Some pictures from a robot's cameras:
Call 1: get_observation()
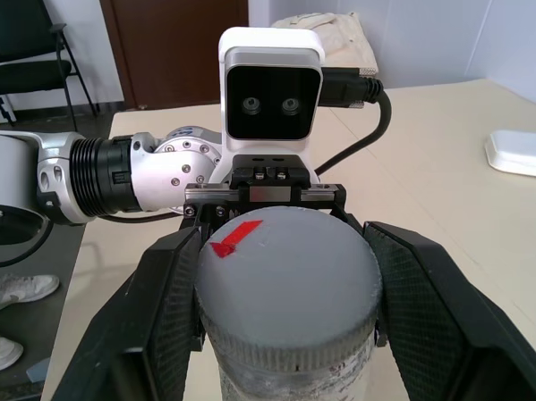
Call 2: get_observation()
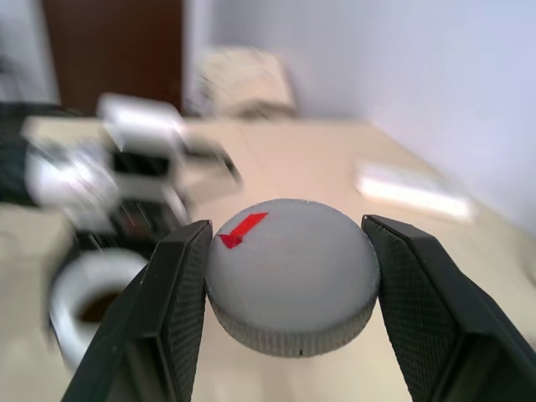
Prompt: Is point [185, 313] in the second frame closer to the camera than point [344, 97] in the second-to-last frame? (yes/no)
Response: yes

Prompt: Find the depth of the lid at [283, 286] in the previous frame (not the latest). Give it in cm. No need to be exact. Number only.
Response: 8

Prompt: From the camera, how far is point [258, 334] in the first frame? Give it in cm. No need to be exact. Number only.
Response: 7

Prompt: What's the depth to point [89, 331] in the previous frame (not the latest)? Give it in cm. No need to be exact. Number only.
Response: 6

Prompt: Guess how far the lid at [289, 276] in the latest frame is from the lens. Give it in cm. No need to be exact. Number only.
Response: 9

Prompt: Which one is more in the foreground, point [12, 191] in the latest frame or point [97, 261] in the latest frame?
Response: point [97, 261] in the latest frame

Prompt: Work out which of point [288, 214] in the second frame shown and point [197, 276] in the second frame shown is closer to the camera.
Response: point [197, 276] in the second frame shown

